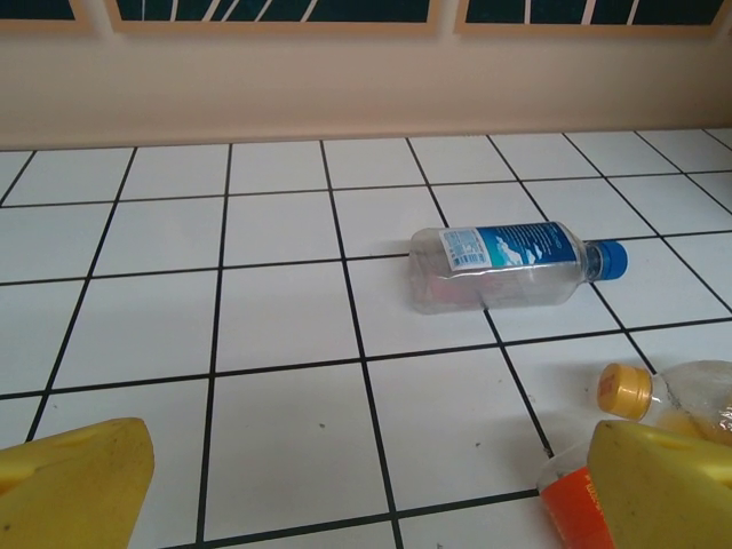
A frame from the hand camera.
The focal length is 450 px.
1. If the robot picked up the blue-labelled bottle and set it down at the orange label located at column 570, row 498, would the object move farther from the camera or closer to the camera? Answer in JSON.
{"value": "closer"}
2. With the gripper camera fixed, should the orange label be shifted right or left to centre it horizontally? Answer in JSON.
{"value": "left"}
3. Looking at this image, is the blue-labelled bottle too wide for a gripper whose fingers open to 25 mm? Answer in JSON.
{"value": true}
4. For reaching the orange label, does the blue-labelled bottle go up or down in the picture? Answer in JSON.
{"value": "down"}
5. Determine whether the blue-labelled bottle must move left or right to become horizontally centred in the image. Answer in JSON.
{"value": "left"}
